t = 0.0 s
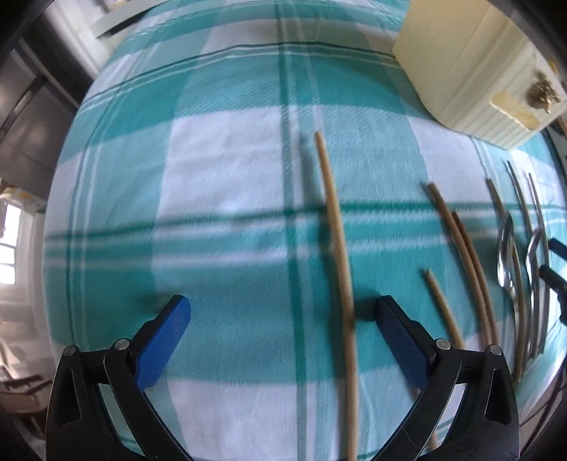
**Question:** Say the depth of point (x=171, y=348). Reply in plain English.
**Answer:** Close to 0.08m.

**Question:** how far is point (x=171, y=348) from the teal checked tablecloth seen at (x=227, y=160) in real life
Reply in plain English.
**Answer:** They're about 0.11m apart.

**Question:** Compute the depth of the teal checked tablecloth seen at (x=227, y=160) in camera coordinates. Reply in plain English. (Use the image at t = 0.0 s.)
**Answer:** Roughly 0.13m.

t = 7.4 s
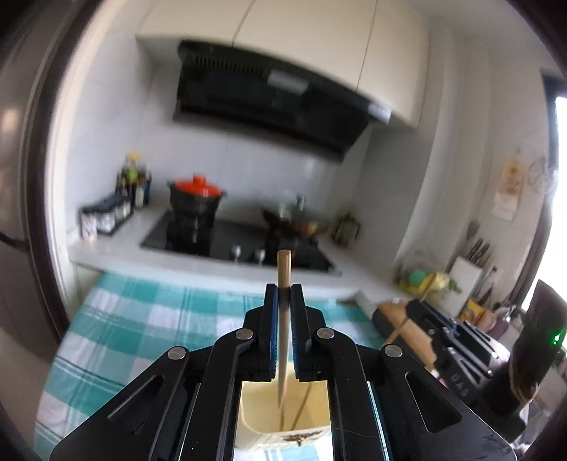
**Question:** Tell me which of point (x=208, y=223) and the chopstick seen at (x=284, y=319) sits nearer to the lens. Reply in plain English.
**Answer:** The chopstick seen at (x=284, y=319), I think.

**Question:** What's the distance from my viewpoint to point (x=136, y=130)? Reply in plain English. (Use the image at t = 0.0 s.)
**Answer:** Roughly 0.13m.

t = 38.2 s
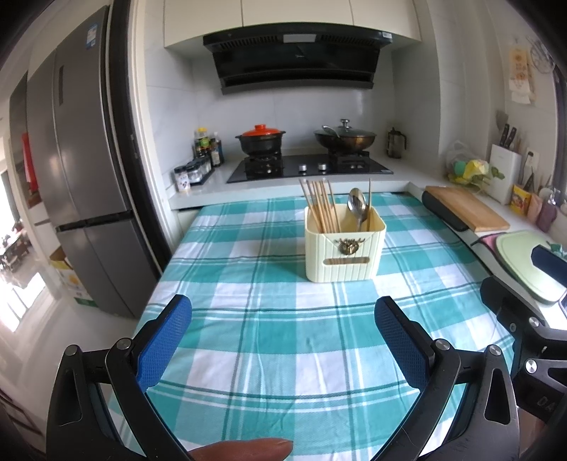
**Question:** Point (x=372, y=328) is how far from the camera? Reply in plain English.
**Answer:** Roughly 0.35m.

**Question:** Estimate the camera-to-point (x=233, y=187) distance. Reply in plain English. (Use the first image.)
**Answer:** Roughly 0.12m from the viewpoint.

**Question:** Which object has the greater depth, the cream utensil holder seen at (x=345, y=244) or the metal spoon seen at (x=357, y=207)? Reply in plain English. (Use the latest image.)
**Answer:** The metal spoon is the farther one.

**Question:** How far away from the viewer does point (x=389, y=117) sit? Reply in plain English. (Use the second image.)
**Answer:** Around 0.82m.

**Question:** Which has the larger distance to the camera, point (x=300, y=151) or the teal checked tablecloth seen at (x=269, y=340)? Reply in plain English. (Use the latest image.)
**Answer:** Point (x=300, y=151), by depth.

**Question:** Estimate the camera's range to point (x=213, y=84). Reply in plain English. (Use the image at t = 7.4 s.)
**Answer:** Depth: 0.72m.

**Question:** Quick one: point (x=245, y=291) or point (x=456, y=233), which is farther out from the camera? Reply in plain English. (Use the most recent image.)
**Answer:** Point (x=456, y=233) is the farther one.

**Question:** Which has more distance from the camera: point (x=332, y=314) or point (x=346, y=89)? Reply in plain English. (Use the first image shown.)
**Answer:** Point (x=346, y=89), by depth.

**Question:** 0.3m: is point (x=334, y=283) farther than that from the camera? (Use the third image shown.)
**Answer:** Yes

